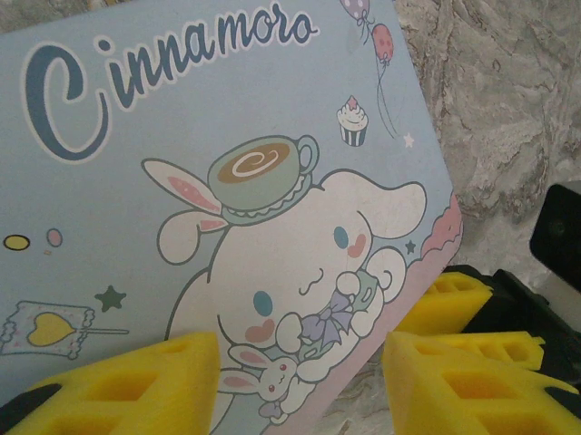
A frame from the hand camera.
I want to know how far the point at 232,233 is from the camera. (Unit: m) 0.098 metres
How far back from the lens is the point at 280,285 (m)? 0.106 metres
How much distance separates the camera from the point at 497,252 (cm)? 33.0 centimetres
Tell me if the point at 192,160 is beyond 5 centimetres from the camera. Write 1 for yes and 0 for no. 1
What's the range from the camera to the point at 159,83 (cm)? 8.5 centimetres
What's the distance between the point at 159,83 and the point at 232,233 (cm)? 4.2 centimetres
